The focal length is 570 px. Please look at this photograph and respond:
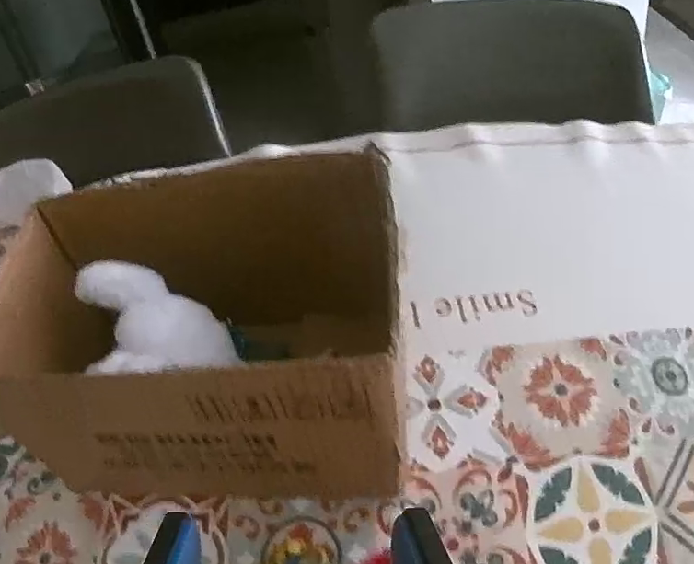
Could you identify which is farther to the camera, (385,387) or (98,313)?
(98,313)

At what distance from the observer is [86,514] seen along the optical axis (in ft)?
1.12

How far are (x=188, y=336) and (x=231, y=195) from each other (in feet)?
0.30

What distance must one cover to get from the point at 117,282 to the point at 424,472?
22.4 centimetres

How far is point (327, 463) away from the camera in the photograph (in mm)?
291

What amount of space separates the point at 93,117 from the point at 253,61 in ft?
6.66

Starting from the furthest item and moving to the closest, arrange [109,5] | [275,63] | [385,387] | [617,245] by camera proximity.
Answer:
[275,63] > [109,5] > [617,245] > [385,387]

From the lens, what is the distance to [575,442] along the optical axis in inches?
13.55

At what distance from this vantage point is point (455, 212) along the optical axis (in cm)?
51.0

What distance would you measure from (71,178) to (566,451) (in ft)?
1.97

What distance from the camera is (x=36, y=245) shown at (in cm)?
34.0

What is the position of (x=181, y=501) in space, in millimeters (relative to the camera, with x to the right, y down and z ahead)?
(-109, 144, 344)

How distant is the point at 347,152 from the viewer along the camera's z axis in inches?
12.63

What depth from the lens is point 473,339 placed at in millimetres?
410

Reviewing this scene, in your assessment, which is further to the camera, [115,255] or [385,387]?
[115,255]

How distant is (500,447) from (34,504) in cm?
33.7

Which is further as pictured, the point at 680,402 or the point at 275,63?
the point at 275,63

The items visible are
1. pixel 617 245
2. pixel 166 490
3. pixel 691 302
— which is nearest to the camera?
pixel 166 490

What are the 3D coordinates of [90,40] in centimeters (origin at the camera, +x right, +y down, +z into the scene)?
(-68.4, -70.6, 137.1)

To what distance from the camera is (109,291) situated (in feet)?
1.04

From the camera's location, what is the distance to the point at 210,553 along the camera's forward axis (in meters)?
0.32

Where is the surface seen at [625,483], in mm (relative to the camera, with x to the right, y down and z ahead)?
(183, 121, 318)

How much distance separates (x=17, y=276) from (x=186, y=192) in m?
0.12
